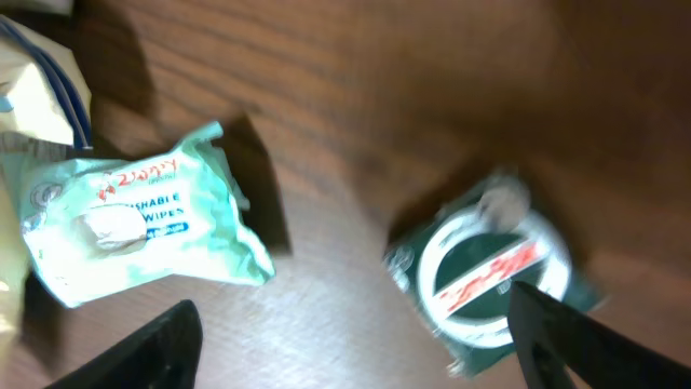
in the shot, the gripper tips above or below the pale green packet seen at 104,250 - below
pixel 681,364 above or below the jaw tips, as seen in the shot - below
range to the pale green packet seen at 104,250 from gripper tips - 11.8 centimetres
